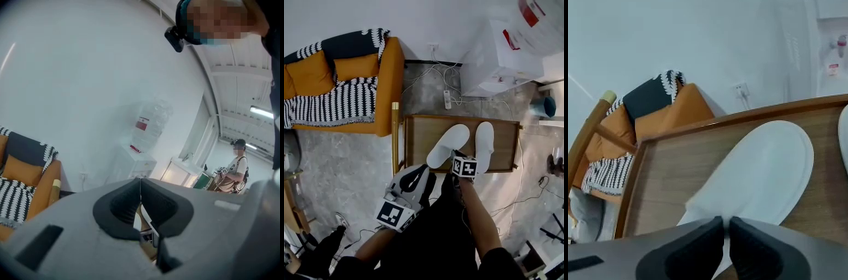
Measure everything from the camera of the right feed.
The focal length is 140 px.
Between pixel (817, 112) and the brown wood-grain table at pixel (830, 186), how far is it? No need to be exact.
105 millimetres
Between pixel (642, 107) and pixel (661, 41), how far is it? No need to be exact.
440 millimetres
Between pixel (837, 180) and pixel (722, 87), how far is it? No need to be exact.
771 millimetres
Between pixel (670, 131) and pixel (630, 175), how far is it? No need to be exact.
129 millimetres
camera to the brown wood-grain table at pixel (830, 186) longer than camera to pixel (642, 107)? Write 1 for yes and 0 for no.
0
Report the depth difference of pixel (661, 41) with respect to pixel (630, 175). No need to be exact.
349 millimetres
Could you check which is nearer to the camera, pixel (817, 112) or pixel (837, 180)?
Pixel (837, 180)
